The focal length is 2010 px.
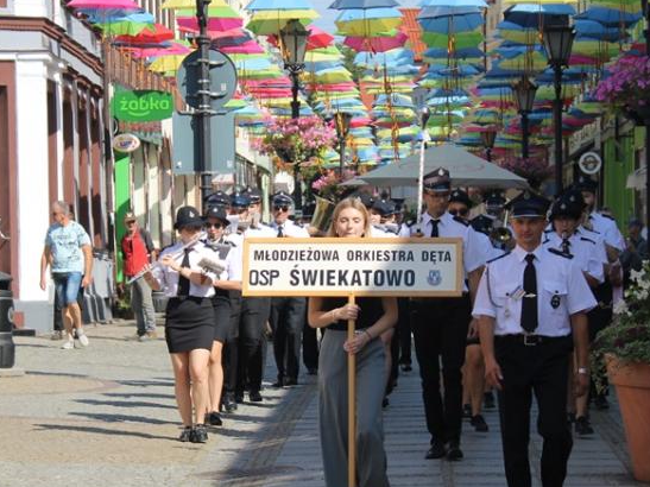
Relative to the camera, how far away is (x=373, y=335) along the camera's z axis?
10001 mm

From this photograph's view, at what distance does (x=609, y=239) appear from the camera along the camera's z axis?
15.9 metres

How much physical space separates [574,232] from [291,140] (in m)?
30.7

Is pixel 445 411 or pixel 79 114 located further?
pixel 79 114

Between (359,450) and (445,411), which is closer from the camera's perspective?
(359,450)

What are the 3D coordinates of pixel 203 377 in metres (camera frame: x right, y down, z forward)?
(-0.86, 0.95, 14.24)

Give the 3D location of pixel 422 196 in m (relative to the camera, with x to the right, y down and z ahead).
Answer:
(0.69, -0.33, 14.30)

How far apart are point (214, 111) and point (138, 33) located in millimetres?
14828

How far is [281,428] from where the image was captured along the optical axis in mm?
15403

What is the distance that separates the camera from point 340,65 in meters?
47.5

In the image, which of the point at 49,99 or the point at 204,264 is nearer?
the point at 204,264

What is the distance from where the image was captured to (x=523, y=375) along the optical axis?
9.80m

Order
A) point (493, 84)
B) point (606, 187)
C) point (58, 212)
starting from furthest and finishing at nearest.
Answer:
1. point (606, 187)
2. point (493, 84)
3. point (58, 212)

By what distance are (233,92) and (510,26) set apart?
1636 centimetres

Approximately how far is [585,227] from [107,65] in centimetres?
2586

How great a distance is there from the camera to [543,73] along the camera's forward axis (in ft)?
135

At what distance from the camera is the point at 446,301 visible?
13.3 metres

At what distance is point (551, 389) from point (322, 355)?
1.15 meters

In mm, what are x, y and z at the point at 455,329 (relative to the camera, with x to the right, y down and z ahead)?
(857, 565, 13204)

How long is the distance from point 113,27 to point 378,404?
2468cm

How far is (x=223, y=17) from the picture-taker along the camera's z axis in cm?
3232

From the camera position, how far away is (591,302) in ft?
32.7

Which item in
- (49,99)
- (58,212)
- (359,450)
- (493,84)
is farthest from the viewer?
(493,84)
